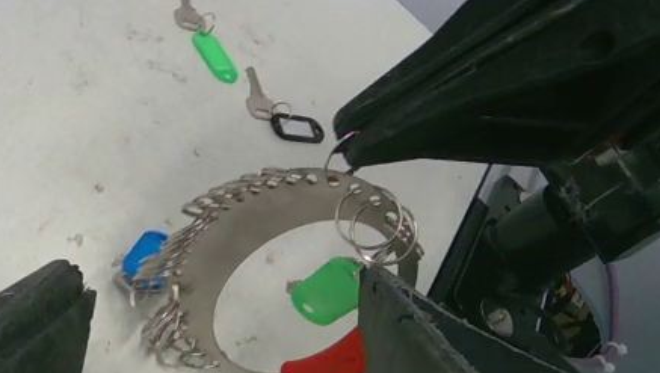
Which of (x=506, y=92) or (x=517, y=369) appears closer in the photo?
(x=517, y=369)

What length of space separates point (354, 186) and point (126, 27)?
266mm

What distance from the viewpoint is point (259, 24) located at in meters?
0.536

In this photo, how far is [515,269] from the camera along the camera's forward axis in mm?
516

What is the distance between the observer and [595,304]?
594mm

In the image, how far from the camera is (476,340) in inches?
3.94

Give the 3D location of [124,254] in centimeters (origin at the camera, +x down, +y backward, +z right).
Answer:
(3.5, -32.7, -10.6)

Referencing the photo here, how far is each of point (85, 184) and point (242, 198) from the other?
0.429ft

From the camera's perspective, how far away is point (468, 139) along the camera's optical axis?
226 mm

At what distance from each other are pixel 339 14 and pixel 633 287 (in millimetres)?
378

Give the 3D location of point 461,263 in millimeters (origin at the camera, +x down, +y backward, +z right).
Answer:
(58, -504, 96)

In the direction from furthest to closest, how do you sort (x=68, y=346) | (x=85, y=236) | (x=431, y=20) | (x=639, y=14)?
(x=431, y=20) → (x=85, y=236) → (x=639, y=14) → (x=68, y=346)

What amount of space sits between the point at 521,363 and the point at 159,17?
42.5cm

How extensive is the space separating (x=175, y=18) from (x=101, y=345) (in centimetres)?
26.8

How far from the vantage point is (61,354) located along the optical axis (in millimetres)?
121

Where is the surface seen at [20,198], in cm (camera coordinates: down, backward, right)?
(0.6, -30.8, -15.4)

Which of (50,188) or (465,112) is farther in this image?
(50,188)

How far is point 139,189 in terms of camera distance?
359 mm

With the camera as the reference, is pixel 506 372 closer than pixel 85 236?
Yes

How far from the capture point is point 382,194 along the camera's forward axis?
0.238m

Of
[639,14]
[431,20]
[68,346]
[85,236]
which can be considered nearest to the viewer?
[68,346]

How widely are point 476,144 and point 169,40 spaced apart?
292mm

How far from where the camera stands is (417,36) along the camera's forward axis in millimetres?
708
